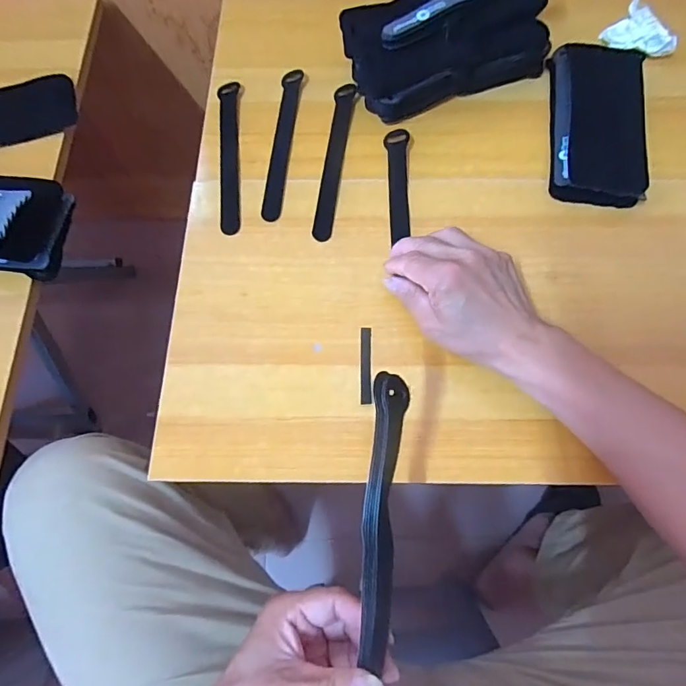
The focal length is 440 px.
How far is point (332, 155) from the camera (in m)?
0.464
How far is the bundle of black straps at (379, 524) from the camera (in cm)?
27.3
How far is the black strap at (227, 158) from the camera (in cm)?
47.3
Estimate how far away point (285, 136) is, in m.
0.472
